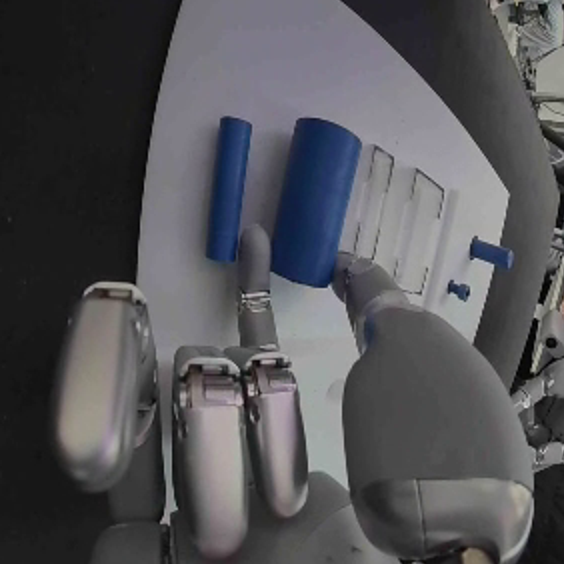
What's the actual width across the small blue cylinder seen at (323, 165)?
2.9 cm
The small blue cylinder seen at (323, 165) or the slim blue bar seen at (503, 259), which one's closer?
the small blue cylinder
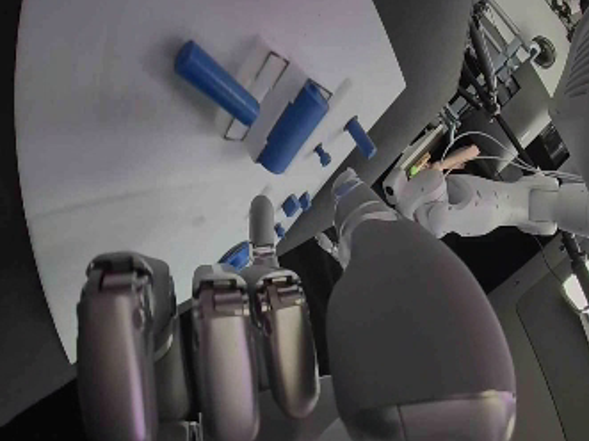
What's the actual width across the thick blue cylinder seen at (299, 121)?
2.2 cm
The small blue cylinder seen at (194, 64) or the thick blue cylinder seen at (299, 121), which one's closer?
the small blue cylinder
